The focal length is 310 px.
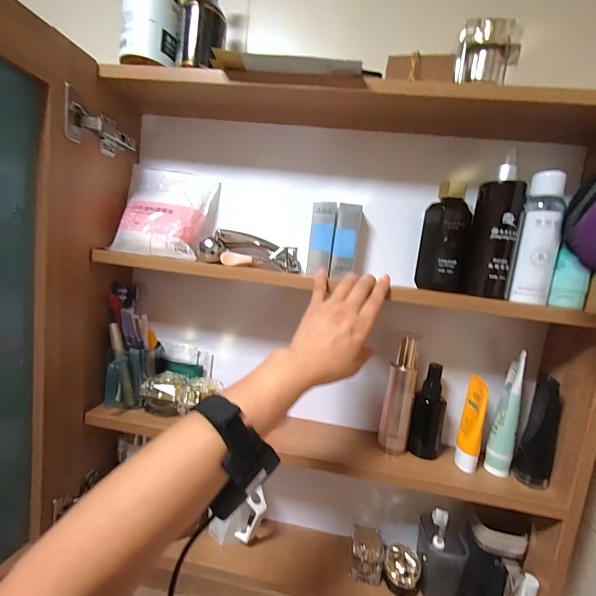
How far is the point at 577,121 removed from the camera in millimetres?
391

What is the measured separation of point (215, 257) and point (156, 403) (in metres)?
0.253

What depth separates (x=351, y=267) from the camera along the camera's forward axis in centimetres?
45.4

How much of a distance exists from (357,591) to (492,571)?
7.73 inches

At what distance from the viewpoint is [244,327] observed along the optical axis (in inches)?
20.42

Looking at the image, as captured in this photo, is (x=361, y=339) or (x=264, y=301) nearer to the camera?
(x=361, y=339)

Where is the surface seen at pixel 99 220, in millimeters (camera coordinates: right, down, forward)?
(-282, -111, 439)

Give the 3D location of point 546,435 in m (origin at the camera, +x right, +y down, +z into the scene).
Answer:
(0.332, 0.183, 0.412)

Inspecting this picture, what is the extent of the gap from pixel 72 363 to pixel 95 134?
1.029 feet

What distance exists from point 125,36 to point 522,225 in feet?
1.890

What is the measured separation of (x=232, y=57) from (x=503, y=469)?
644 mm

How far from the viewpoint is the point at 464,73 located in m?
0.369

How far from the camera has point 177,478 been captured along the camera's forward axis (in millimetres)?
210

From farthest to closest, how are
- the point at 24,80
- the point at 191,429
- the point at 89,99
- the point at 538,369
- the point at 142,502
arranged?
1. the point at 538,369
2. the point at 89,99
3. the point at 24,80
4. the point at 191,429
5. the point at 142,502

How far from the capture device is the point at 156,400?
1.592 feet

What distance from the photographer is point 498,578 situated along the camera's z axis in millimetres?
429

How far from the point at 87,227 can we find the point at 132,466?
0.338 metres

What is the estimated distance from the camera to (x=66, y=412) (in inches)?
16.81

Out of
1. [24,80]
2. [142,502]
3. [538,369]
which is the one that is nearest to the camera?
[142,502]

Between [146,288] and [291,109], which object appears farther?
[146,288]

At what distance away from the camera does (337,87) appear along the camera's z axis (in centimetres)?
37.9

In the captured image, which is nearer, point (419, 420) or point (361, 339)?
point (361, 339)

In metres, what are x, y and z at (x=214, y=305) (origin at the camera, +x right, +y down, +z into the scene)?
(-0.140, 0.012, 0.518)
